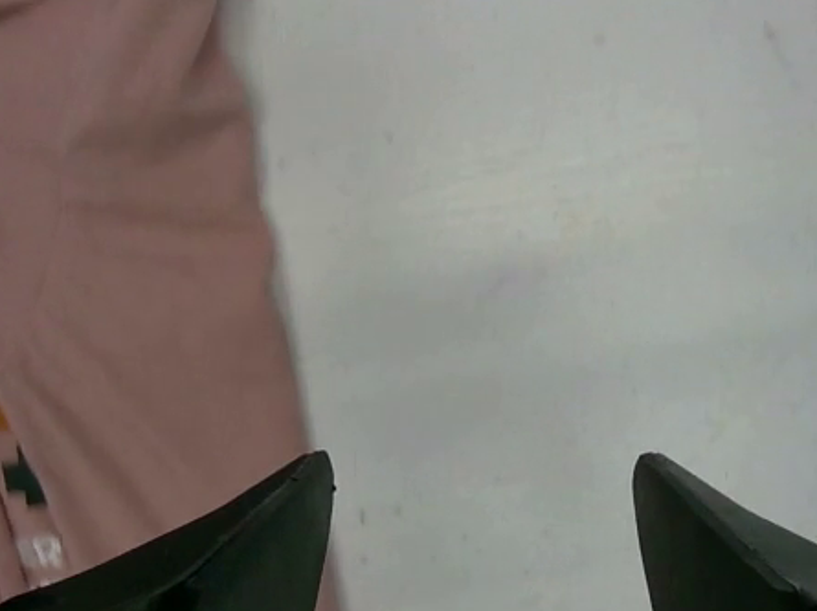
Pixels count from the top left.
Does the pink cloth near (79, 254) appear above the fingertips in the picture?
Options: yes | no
yes

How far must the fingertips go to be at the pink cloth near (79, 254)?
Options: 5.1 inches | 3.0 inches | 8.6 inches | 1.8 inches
8.6 inches

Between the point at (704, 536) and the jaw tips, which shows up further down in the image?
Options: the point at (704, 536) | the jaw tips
the point at (704, 536)

